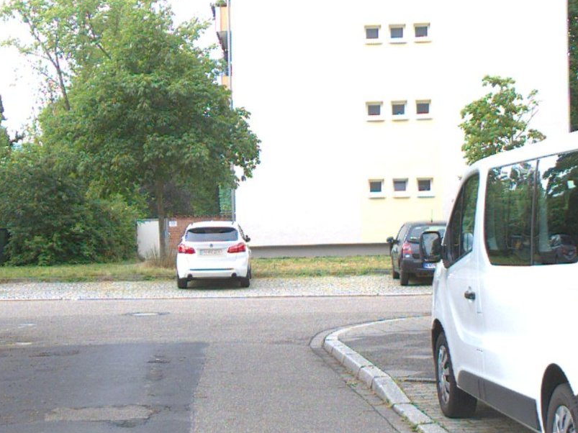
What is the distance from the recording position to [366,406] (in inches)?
401

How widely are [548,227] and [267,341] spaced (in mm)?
9136

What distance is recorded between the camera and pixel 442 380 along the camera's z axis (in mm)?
9631

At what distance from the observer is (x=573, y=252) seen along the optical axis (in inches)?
243

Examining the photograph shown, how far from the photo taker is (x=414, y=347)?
45.5ft

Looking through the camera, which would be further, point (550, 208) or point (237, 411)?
point (237, 411)

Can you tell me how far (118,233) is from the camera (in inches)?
1673

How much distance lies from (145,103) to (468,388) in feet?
79.9

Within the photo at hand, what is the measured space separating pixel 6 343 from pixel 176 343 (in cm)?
275

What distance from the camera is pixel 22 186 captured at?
40.3 meters

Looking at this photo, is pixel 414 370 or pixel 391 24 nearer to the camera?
pixel 414 370

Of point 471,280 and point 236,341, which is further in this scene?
point 236,341

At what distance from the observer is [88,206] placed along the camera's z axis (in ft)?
137

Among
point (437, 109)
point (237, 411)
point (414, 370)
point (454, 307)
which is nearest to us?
point (454, 307)

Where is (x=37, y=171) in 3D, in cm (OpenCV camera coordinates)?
(-870, -148, 3979)

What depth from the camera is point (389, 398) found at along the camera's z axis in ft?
34.1

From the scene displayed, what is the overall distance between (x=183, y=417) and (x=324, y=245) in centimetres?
3459

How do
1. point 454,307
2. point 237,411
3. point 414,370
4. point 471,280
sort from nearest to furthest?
point 471,280, point 454,307, point 237,411, point 414,370

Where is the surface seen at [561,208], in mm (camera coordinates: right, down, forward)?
(1513, -43, 6610)

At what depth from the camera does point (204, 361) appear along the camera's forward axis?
13.3 m

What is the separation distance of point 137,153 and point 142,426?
23801 mm

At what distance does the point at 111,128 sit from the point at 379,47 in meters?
14.5

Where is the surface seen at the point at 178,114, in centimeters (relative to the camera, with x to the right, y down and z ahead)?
(-314, -279, 3299)
